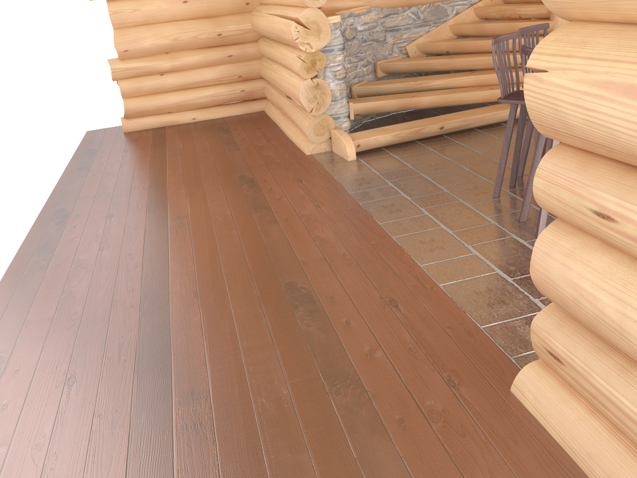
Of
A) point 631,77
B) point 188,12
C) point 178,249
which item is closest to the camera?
point 631,77

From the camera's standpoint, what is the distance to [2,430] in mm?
2790

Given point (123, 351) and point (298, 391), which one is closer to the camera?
point (298, 391)

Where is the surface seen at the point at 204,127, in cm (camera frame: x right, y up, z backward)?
(-179, 176, -868)

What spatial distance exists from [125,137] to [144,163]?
71.4 inches

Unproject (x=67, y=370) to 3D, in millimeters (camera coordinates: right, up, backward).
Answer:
(-1456, -759, -3199)

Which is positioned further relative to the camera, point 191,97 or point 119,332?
point 191,97

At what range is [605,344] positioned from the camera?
7.18ft

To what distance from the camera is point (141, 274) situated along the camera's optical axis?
422 centimetres

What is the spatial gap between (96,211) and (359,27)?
13.7 feet

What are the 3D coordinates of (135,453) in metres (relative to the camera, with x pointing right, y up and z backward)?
(-0.85, -0.99, -2.55)

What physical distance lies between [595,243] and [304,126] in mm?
4868

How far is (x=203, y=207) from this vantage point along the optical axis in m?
5.40

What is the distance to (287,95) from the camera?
7294 millimetres

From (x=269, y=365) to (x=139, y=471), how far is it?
33.6 inches

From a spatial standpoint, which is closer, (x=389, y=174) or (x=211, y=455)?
(x=211, y=455)

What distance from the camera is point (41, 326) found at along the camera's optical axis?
12.1ft

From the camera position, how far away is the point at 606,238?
195cm

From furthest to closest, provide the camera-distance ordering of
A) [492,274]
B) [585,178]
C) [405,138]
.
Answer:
1. [405,138]
2. [492,274]
3. [585,178]

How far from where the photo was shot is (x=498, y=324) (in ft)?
10.3

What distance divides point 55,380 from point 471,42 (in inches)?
256

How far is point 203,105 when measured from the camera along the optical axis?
29.9ft

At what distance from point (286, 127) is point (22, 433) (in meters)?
5.60
